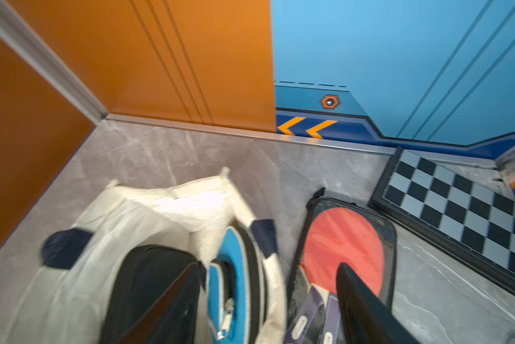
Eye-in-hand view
- In this picture, how far from the camera is the blue zipped paddle case at [231, 255]?
Options: 51.2 centimeters | 29.0 centimeters
- 29.0 centimeters
- In this picture, how far from the camera is the dark pouch at [141, 280]?
Options: 13.3 centimeters | 28.4 centimeters
- 28.4 centimeters
- In this picture, how far from the camera is the red paddle at [341, 242]?
Options: 18.3 centimeters | 40.0 centimeters
- 40.0 centimeters
- Which way is the red paddle at [341, 242] from the gripper, left or right?
Options: right | left
- right
- Compute the x-y correction (gripper frame, no approach) needed to point the gripper at the dark pouch at [141, 280].
Options: right 18.0 centimeters; up 18.1 centimeters | left 18.0 centimeters; down 18.1 centimeters | right 18.0 centimeters; down 18.1 centimeters | left 18.0 centimeters; up 18.1 centimeters
- left 18.0 centimeters; down 18.1 centimeters
